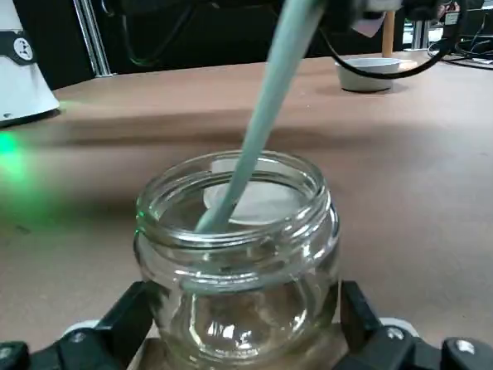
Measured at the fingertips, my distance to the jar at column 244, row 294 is 1.8 in.
